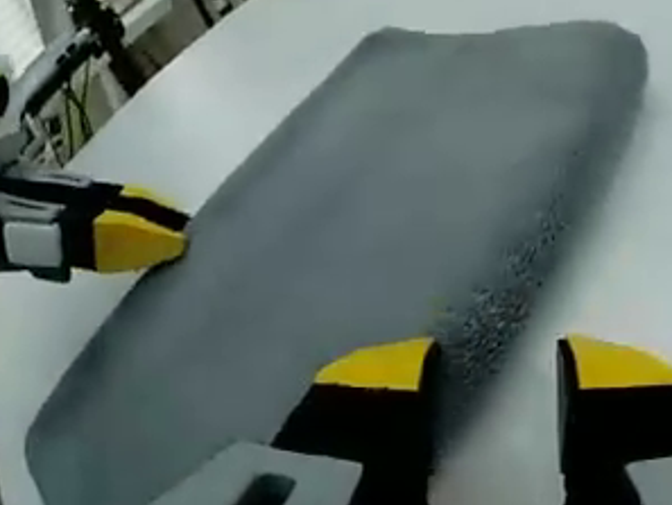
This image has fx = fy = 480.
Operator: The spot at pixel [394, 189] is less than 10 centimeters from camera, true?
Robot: No
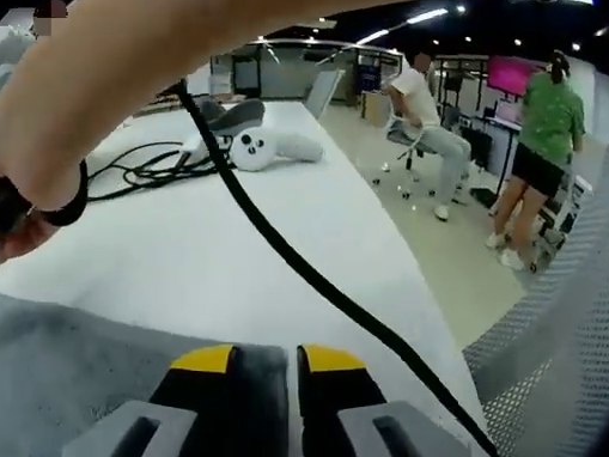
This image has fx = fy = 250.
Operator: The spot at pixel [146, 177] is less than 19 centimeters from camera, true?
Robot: No
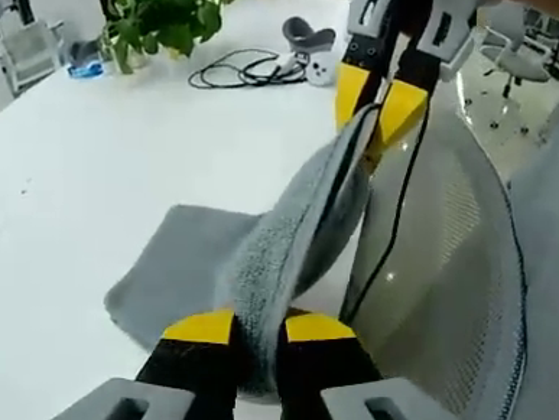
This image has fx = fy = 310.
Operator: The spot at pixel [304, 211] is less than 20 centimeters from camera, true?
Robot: Yes
